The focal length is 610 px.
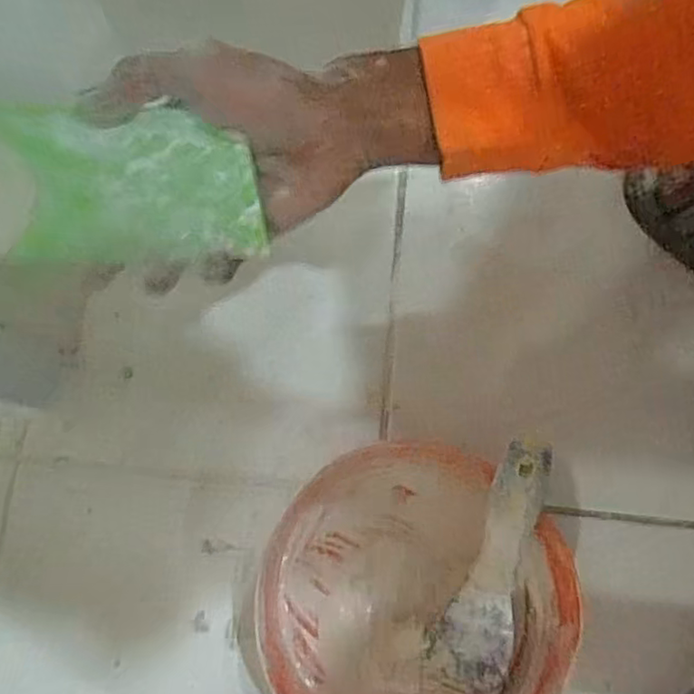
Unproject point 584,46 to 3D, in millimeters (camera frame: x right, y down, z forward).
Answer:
(116, -147, 296)

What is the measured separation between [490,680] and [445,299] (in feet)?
0.93

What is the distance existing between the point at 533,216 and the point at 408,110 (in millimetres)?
237

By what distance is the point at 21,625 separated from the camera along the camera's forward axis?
1.455 ft

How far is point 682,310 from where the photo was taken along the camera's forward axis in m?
0.50

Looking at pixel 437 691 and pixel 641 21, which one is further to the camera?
pixel 437 691

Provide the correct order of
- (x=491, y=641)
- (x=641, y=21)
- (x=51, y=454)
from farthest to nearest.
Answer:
(x=51, y=454) → (x=491, y=641) → (x=641, y=21)

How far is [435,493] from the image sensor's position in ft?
1.54

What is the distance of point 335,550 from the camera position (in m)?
0.46

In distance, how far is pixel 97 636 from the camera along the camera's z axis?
0.45 meters

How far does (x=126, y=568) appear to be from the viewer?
460 mm

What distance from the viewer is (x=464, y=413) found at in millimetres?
497

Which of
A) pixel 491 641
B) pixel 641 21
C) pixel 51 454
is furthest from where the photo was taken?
pixel 51 454

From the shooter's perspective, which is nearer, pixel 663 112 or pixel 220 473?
pixel 663 112

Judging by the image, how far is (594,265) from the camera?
503 mm

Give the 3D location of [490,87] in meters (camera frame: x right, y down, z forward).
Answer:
(0.073, -0.131, 0.307)

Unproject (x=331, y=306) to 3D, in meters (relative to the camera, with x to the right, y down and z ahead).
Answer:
(-0.013, -0.033, 0.500)

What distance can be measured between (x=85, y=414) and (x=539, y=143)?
0.38 metres

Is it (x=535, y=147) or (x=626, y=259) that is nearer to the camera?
(x=535, y=147)

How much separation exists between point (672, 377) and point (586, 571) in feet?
0.56

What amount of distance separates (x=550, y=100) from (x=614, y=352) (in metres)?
0.26

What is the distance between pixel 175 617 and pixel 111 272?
0.887 feet

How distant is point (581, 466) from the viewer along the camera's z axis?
485mm
